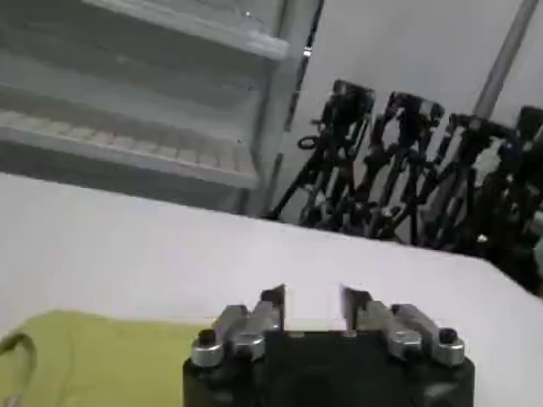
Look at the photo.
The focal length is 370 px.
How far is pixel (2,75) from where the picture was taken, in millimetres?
1206 mm from the camera.

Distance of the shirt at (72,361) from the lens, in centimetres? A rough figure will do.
27 cm or so.

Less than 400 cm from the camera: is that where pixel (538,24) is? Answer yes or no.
Yes

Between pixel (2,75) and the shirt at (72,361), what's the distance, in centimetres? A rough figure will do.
roughly 128 cm

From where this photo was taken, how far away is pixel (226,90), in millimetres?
Roughly 1317 mm.

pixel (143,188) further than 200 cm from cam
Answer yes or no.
No

